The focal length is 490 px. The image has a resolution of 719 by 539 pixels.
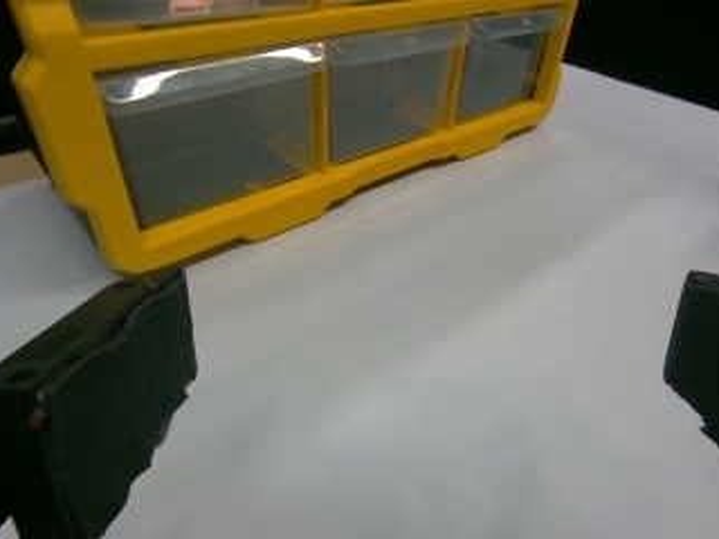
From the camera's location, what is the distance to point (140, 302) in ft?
0.258

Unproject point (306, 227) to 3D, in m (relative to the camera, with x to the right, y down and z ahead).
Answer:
(-0.034, -0.027, 0.316)

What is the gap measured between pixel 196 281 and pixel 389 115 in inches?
6.74

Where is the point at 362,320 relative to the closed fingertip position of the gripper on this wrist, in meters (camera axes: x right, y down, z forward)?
(-0.013, 0.019, 0.140)

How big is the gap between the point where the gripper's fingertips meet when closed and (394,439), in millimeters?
108

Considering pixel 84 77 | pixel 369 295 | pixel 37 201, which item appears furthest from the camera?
pixel 37 201

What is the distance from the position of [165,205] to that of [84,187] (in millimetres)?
48

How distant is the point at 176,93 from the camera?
0.225 meters

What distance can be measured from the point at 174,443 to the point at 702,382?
0.601 ft

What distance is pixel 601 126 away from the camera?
470 millimetres

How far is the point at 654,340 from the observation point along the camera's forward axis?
24.7 cm

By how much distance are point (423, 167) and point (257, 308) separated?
196mm

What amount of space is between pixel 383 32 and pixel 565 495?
25.9cm

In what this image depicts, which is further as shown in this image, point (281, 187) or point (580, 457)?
point (281, 187)

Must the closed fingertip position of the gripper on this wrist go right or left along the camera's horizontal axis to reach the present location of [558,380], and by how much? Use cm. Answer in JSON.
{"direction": "right", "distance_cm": 7.9}

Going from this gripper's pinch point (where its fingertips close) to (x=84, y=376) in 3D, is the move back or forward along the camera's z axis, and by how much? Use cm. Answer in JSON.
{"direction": "back", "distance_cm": 4.9}

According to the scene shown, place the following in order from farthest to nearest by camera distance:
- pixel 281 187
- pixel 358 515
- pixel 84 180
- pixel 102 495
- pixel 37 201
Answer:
pixel 37 201 > pixel 281 187 > pixel 84 180 > pixel 358 515 > pixel 102 495

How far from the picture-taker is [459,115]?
0.384 meters

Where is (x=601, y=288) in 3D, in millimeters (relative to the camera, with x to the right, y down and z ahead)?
(142, 11, 279)

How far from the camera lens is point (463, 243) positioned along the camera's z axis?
0.309 meters

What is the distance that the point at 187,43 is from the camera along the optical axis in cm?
22.0

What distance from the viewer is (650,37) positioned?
0.842 metres

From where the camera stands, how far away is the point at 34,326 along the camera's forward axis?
242 millimetres

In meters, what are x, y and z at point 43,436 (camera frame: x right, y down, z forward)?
(-0.037, 0.020, 0.059)

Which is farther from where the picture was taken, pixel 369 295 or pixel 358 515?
pixel 369 295

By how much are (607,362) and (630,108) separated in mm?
390

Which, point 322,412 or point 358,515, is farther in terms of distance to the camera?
point 322,412
